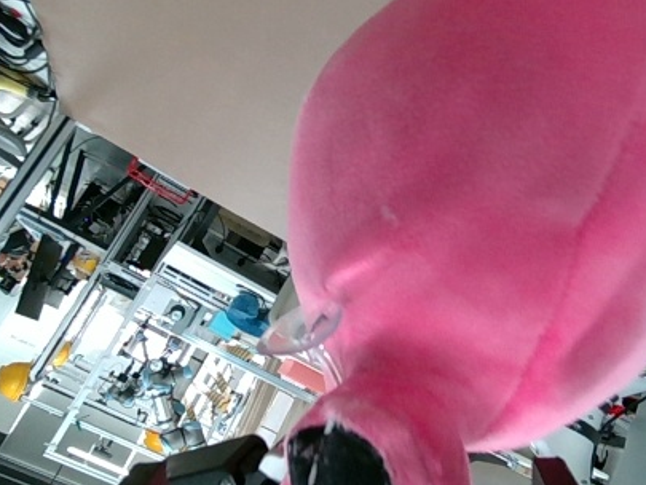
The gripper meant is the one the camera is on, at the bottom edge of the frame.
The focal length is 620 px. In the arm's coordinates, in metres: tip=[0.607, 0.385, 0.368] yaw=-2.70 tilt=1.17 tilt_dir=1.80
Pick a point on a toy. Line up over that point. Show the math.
Toy: pixel (527, 153)
Where the gripper would land: (399, 367)
Offset right in the image ≈ 0.008 m
Offset up in the image ≈ 0.021 m
Image right, in the arm's axes = (cos(yaw), sin(yaw)) = (cos(-2.70), sin(-2.70)) = (-0.904, -0.427)
Image up, in the arm's axes = (-sin(yaw), cos(yaw)) = (0.427, -0.904)
Move = offset right * image right + offset up * image up = 0.008 * (-0.904, -0.427) + 0.021 * (0.427, -0.904) = (0.002, -0.022) m
New position = tip + move = (0.607, 0.385) + (0.002, -0.022) = (0.609, 0.363) m
Distance to move = sqrt(0.002^2 + (-0.022)^2) = 0.022 m
Lined up before the move (within 0.02 m)? 0.022 >= 0.02, so no
